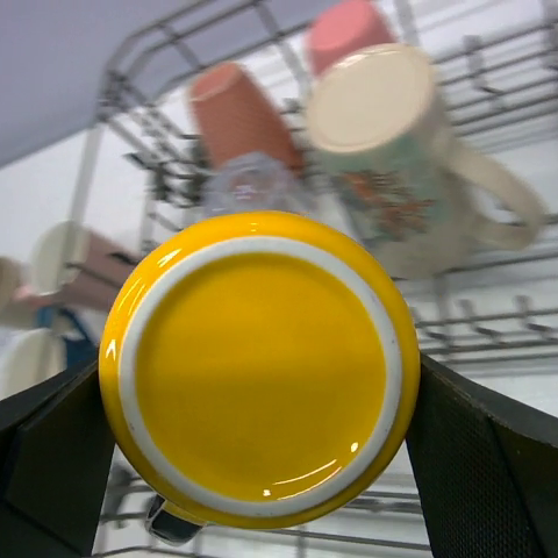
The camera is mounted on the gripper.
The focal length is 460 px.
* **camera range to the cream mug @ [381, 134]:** 230 millimetres
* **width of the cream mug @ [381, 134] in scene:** 75 millimetres
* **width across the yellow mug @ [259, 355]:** 75 millimetres
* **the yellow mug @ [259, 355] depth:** 105 millimetres
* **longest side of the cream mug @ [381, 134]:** 147 millimetres
